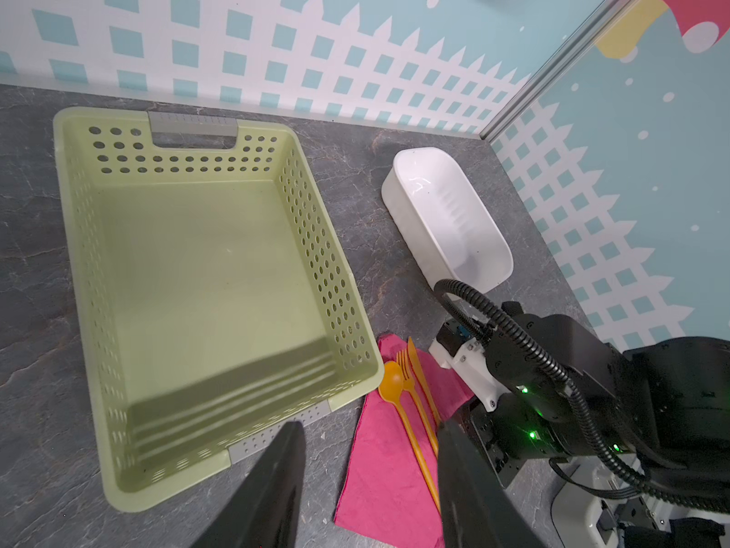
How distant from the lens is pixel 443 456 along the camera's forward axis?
8.7 cm

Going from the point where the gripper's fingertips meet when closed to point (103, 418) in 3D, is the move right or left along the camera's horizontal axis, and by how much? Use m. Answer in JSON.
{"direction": "left", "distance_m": 0.163}

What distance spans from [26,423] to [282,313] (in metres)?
0.208

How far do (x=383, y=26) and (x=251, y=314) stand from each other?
44.4 centimetres

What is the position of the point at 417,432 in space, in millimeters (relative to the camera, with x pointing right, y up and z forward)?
(64, -180, 377)

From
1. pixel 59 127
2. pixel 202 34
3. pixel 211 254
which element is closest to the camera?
pixel 59 127

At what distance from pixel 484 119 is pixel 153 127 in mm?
762

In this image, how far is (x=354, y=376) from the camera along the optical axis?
12.82 inches

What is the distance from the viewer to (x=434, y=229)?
1.794 ft

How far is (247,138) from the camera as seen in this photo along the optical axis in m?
0.346

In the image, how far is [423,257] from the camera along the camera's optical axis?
0.465 metres

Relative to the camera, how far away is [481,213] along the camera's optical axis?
53.6cm

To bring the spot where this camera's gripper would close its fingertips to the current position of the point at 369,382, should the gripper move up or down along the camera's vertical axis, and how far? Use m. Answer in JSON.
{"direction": "down", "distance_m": 0.046}

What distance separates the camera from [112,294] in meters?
0.289

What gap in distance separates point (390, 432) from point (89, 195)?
38.2 cm

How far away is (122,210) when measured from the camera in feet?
1.049

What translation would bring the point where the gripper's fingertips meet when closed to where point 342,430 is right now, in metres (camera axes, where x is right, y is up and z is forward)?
(-0.025, -0.112, 0.245)

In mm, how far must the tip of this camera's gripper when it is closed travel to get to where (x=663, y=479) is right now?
230

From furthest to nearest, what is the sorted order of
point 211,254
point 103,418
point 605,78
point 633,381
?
point 605,78 > point 211,254 > point 633,381 > point 103,418

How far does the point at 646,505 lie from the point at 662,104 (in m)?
0.645

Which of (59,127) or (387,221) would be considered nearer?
(59,127)

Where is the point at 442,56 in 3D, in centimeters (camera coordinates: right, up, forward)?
(14.5, 37.8, 55.6)

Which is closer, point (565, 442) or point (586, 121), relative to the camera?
point (565, 442)

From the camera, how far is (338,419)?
1.127 feet

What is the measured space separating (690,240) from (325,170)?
0.683 meters

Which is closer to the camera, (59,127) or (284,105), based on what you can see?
(59,127)

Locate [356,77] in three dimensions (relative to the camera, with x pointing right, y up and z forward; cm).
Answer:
(-1.4, 32.2, 52.6)
